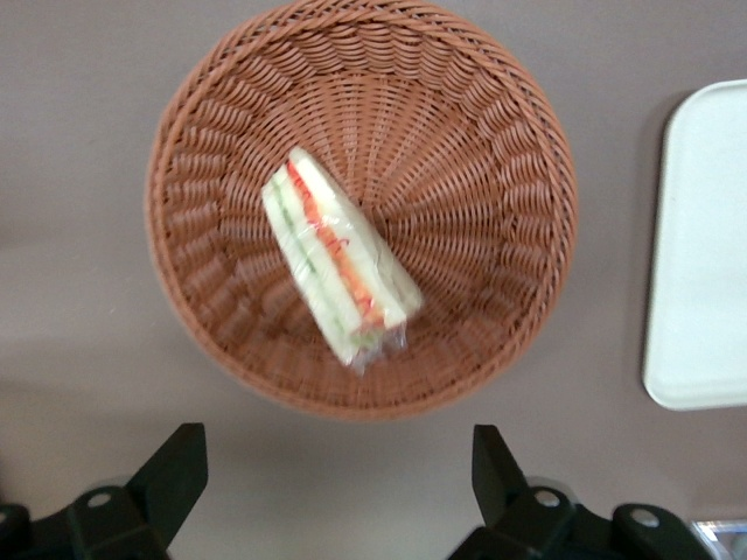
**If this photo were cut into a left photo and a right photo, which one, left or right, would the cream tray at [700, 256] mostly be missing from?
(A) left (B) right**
A

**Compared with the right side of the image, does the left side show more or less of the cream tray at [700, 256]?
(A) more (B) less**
B

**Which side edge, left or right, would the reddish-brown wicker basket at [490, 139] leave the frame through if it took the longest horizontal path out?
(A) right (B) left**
B

